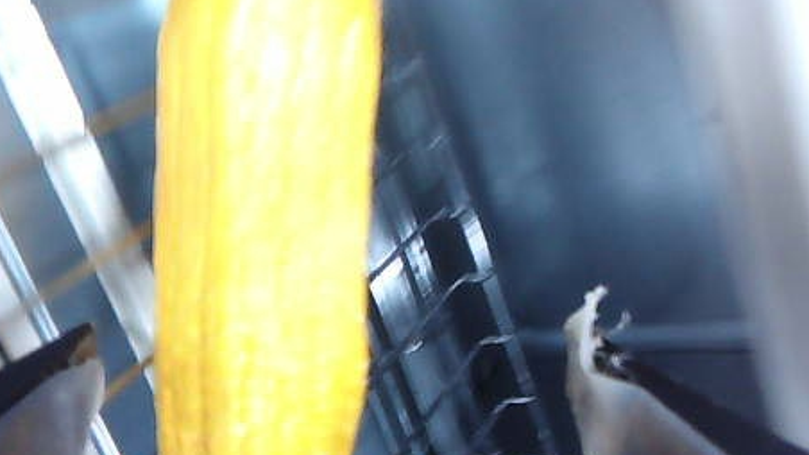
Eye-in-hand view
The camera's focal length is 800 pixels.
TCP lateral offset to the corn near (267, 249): Left: 1.4cm.
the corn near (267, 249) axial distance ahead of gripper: 2.4cm.
